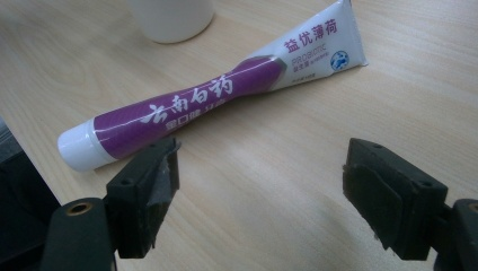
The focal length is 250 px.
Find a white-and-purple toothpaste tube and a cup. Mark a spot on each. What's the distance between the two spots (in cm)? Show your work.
White-and-purple toothpaste tube: pixel (317, 50), depth ≈ 14.7 cm
Cup: pixel (171, 19), depth ≈ 19.0 cm
Gap across the image ≈ 10.6 cm
Depth gap = 19.0 − 14.7 = 4.3 cm
Total distance = √(gap across the image² + depth gap²) = √(10.6² + 4.3²) = 11.4 cm
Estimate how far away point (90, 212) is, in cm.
6.3
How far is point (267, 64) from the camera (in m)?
0.140
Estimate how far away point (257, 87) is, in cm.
14.5
